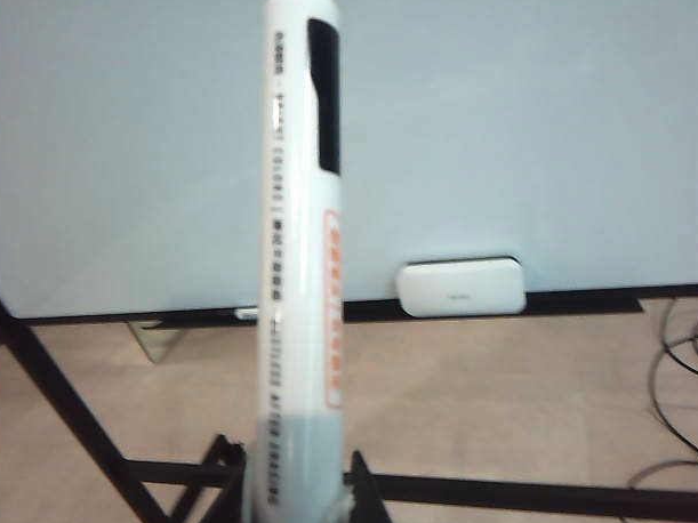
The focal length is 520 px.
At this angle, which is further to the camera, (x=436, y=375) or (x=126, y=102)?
(x=436, y=375)

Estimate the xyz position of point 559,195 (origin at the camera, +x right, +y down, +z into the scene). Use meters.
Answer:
(0.196, -0.061, 0.483)

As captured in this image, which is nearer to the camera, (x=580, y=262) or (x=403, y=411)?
(x=580, y=262)

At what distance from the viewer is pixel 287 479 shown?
3.12 inches

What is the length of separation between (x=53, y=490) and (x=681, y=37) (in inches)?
70.01

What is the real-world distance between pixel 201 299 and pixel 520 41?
1.623 ft

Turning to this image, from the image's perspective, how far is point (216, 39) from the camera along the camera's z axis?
0.494m

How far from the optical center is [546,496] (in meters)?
0.725

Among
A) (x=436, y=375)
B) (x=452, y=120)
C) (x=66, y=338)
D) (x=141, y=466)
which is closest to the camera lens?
(x=452, y=120)

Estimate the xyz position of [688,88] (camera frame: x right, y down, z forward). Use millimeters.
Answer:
(267, -136, 406)

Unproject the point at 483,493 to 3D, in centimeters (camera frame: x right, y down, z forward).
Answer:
(19.7, 33.9, 76.0)

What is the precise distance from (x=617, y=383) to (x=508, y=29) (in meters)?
1.102

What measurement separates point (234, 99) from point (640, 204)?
0.397 m

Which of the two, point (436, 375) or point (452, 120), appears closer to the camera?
point (452, 120)

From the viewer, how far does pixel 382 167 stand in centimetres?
51.7

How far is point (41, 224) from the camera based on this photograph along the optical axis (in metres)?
0.706

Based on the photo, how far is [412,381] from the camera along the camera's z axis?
1.462m

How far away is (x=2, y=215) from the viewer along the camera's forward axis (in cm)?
71.8

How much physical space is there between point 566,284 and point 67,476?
1580mm

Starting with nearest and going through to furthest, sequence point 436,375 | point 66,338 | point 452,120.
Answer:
1. point 452,120
2. point 436,375
3. point 66,338

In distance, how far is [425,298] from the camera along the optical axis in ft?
1.828

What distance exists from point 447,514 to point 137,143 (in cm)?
95.3

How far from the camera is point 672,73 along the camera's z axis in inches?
15.87
